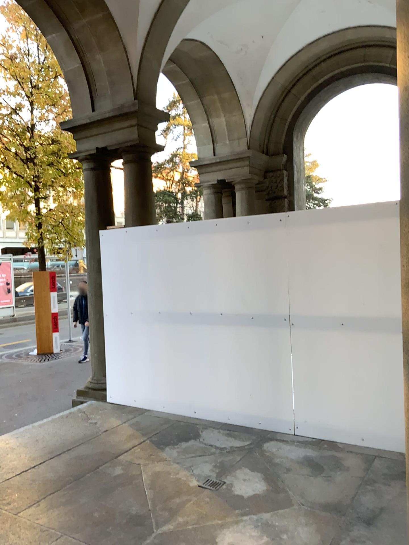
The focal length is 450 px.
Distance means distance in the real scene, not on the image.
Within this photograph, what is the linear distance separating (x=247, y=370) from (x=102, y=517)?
2.00 m

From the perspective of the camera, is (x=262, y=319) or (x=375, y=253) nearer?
(x=375, y=253)

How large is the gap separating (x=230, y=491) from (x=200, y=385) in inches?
64.8

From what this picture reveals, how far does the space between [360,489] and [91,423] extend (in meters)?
2.74

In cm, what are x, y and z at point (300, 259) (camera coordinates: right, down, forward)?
(90, -6, 421)

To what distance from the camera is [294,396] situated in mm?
4270

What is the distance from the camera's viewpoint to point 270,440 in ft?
13.5

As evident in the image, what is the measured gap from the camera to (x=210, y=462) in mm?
3717

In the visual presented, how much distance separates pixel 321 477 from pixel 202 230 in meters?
2.55

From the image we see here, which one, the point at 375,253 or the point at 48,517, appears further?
the point at 375,253

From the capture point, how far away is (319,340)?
414 cm

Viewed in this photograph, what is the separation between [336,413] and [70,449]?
2417mm

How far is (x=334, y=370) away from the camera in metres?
4.07

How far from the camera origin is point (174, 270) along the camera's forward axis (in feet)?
16.2

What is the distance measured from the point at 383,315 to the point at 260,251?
1265 mm

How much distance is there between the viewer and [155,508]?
9.98ft

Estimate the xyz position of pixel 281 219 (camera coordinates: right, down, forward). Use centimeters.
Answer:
(74, -45, 430)

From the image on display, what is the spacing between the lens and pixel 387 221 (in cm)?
379

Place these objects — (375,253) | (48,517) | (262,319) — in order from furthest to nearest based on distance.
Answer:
(262,319)
(375,253)
(48,517)

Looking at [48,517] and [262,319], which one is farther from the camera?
[262,319]

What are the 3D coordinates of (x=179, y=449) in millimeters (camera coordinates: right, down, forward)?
(-218, 1616, 4008)

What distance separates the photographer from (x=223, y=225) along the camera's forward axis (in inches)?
182

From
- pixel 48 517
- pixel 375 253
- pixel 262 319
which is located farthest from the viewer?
pixel 262 319
